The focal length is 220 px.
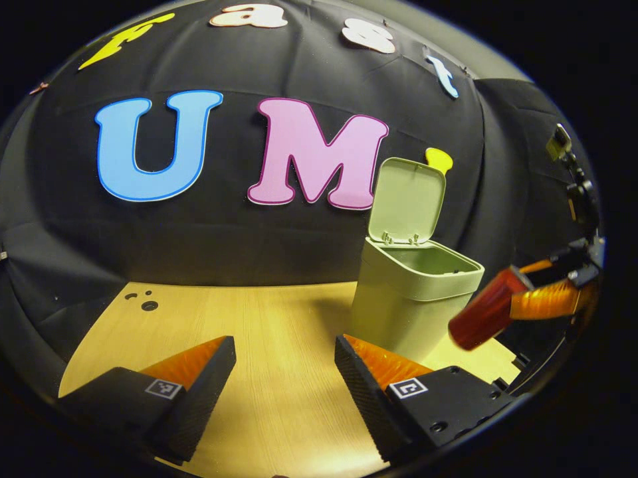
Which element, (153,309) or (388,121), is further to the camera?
(388,121)

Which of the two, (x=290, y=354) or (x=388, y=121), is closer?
(x=290, y=354)

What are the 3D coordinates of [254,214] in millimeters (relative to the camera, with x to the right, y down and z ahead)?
(-156, -70, 496)

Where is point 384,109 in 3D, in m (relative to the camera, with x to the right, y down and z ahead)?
(0.216, -0.434, 0.504)

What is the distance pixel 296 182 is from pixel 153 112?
39.7 centimetres

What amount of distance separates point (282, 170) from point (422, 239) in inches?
15.04

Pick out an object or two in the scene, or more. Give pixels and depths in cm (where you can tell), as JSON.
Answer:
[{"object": "light wooden desktop", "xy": [266, 332], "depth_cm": 46.3}, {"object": "can", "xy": [484, 312]}, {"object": "pale green plastic garbage bin", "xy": [409, 299], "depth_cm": 28.8}]

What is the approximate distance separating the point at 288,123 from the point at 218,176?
21.4 centimetres

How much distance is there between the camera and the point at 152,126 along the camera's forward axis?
0.954 ft

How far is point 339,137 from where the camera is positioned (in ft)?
1.592

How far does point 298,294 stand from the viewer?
0.657 metres

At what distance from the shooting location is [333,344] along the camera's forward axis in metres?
0.448

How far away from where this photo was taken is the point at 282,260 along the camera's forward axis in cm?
60.2

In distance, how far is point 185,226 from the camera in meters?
0.444

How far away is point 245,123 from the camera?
386 mm

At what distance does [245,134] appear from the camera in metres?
0.397

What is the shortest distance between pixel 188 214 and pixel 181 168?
0.127 metres

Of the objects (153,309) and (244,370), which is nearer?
(244,370)
